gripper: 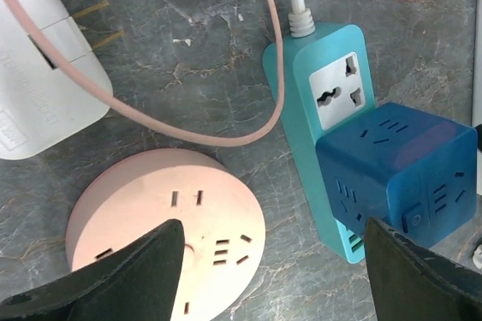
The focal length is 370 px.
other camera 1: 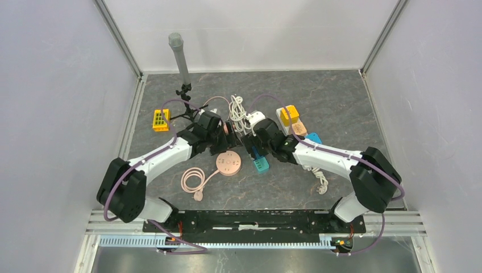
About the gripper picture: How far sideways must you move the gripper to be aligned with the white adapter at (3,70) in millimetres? Close to 100 mm to the left.
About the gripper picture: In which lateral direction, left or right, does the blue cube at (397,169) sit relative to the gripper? It's right for the blue cube at (397,169).
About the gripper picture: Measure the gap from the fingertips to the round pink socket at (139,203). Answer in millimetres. Roughly 65 mm.
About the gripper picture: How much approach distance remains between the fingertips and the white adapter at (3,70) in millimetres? That'd be 39 mm.
